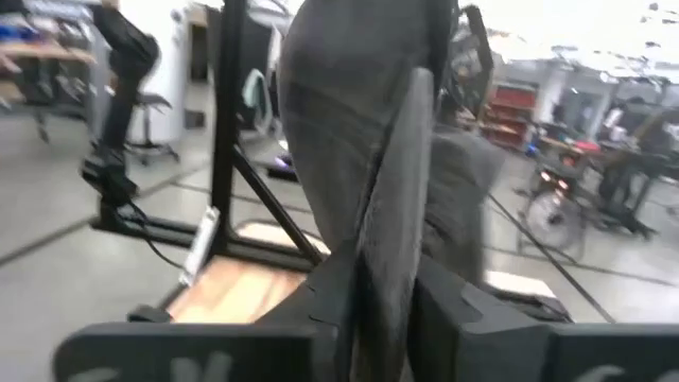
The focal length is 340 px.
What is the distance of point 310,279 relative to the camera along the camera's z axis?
0.076 meters

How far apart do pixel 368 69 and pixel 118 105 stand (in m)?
0.717

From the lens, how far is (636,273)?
315.4 cm

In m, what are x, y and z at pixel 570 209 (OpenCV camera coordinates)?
(2.154, 0.159, 3.195)

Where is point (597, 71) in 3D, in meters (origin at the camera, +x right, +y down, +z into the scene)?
(3.142, -1.477, 4.150)

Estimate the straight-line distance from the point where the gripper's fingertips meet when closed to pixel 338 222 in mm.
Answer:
26

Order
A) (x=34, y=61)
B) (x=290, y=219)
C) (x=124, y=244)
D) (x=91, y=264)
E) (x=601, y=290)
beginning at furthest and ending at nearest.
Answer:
(x=34, y=61) → (x=601, y=290) → (x=124, y=244) → (x=91, y=264) → (x=290, y=219)

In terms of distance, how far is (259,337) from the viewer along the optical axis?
36 mm

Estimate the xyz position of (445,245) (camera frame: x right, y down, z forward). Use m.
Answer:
(0.038, 0.019, 0.125)

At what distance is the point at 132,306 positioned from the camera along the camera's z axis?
1.716 metres

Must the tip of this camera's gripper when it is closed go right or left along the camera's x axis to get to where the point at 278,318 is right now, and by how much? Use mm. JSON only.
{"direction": "left", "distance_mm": 21}

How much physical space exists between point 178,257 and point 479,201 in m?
0.731

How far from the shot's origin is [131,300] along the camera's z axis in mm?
1746

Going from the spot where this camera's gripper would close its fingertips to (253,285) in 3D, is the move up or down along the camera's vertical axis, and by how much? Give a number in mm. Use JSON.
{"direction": "down", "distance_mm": 159}

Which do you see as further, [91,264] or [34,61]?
[34,61]

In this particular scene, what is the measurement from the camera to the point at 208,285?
628 millimetres

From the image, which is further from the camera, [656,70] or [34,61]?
[656,70]

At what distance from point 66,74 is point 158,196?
186.8 centimetres

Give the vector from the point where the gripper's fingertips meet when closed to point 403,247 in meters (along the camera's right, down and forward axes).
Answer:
(0.005, -0.005, -0.023)

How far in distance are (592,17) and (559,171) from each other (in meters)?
1.855

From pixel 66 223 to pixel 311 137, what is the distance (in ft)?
9.327

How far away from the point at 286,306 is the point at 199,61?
17.793ft

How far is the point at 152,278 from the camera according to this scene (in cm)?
194.4

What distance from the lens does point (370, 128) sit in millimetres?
120

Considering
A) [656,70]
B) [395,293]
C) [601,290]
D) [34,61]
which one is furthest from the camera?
[656,70]

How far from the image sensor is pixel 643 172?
158.45 inches

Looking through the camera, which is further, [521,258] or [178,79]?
[178,79]
